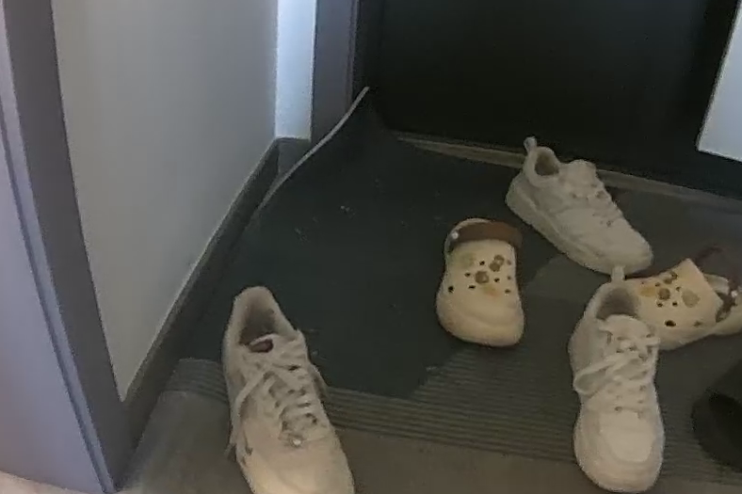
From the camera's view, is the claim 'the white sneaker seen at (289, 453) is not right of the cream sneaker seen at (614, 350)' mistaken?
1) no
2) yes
1) no
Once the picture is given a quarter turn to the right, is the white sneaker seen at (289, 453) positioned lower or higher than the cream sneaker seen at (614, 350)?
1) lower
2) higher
2) higher
